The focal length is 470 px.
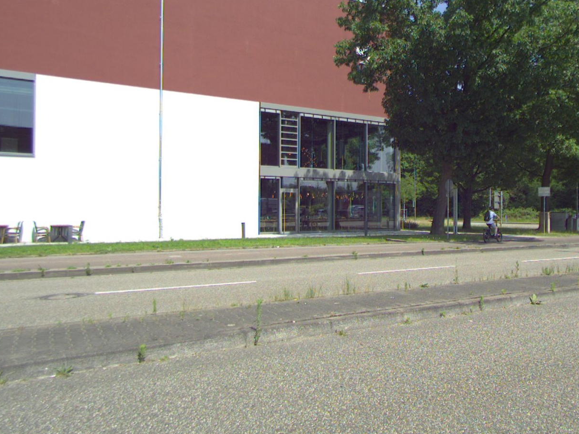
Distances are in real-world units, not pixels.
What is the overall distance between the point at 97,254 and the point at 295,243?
266 inches

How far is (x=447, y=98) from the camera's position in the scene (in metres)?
21.1

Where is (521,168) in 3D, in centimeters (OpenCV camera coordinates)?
(2074, -415, 4043)

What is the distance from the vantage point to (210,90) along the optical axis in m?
25.3

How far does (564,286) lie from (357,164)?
28.6m

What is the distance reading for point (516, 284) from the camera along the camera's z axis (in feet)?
23.6

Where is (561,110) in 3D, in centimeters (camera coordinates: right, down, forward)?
(1287, -486, 2120)

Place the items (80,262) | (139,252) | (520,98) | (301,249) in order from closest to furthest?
(80,262), (139,252), (301,249), (520,98)

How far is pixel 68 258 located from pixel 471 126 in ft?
57.5

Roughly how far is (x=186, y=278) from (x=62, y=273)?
11.8 ft

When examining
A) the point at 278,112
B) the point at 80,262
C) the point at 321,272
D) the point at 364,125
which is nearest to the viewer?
the point at 321,272

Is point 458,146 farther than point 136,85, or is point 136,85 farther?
point 136,85

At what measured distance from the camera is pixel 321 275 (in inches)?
405

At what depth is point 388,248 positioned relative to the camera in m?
16.6

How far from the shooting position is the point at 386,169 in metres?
30.6

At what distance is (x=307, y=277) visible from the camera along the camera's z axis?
1010 cm

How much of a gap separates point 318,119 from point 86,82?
15398mm

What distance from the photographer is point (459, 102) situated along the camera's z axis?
21.9 metres

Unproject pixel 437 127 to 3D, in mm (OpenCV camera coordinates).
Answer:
(7374, -4249, 22806)

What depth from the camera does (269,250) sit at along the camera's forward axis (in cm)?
1572

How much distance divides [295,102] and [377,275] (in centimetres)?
1931

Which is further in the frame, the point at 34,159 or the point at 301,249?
the point at 34,159

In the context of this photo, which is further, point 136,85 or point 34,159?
point 136,85
